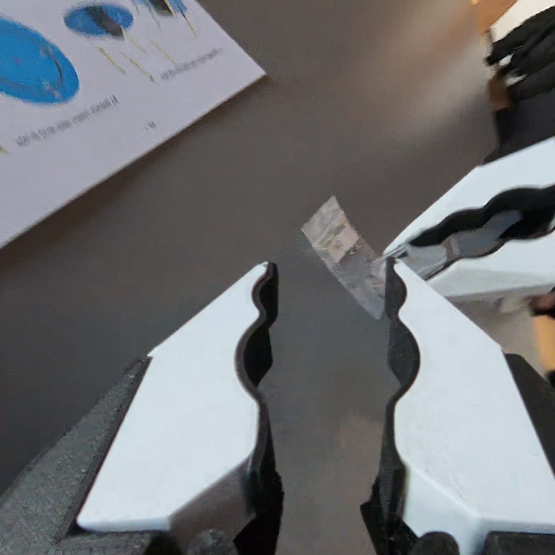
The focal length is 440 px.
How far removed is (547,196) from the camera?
196 millimetres

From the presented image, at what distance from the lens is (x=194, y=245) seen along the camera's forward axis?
182mm

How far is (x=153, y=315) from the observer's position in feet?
0.516

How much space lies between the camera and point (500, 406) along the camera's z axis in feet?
0.245

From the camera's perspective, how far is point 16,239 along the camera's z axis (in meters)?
0.145

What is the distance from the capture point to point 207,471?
0.070 metres

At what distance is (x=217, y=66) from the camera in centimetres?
25.0

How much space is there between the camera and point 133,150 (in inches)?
7.42

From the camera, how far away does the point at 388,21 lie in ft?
1.541
